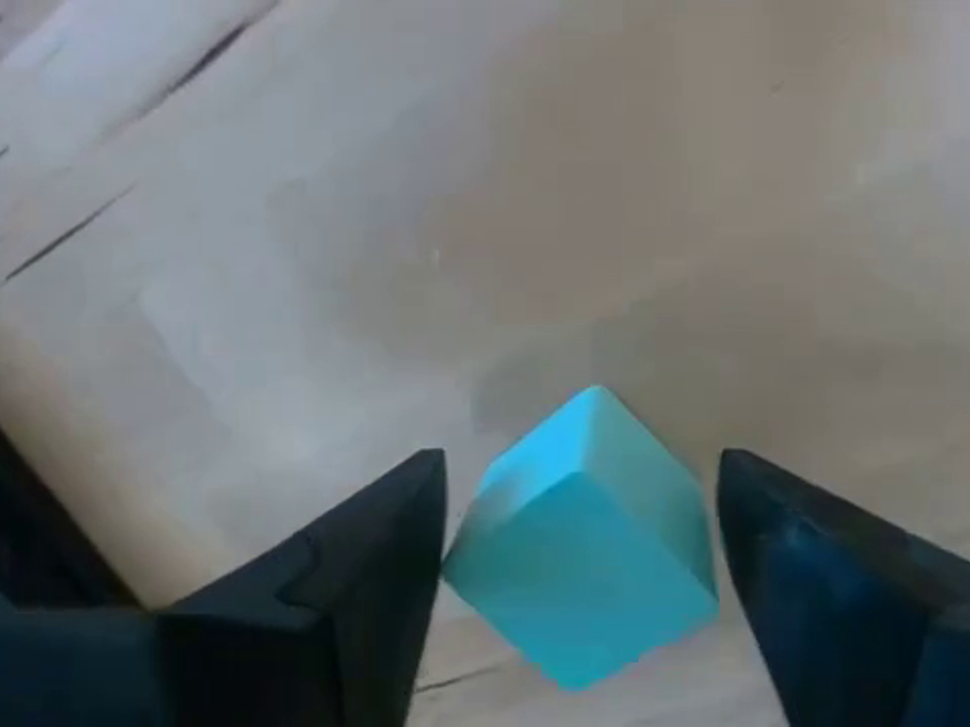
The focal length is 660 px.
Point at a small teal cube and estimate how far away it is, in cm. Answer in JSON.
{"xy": [585, 536], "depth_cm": 9.2}
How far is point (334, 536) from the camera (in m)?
0.073
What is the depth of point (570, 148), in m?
0.104
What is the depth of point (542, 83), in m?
0.101
